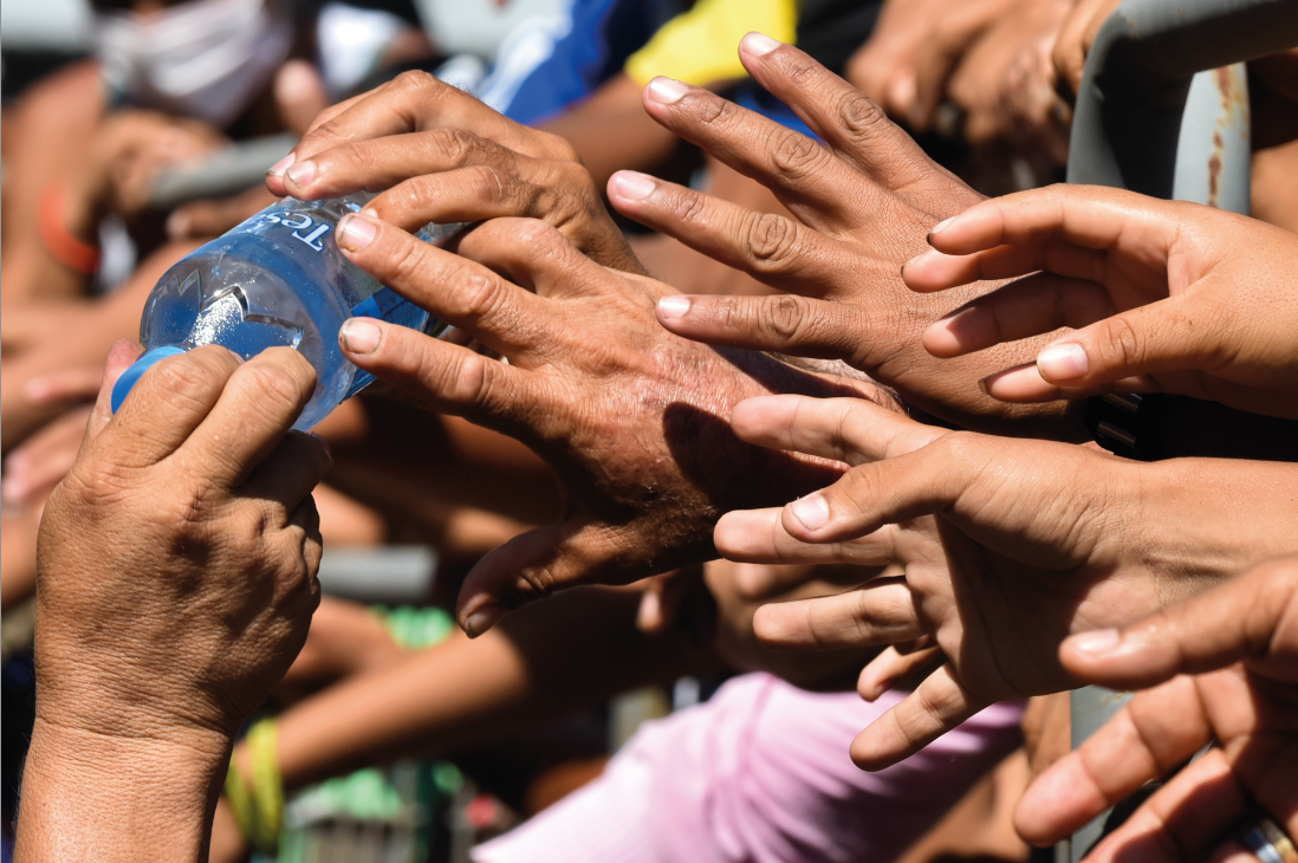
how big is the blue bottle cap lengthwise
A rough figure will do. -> End to end, the blue bottle cap spans about 3 cm.
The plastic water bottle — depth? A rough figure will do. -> Relative to the camera, the plastic water bottle sits at a depth of 73 cm.
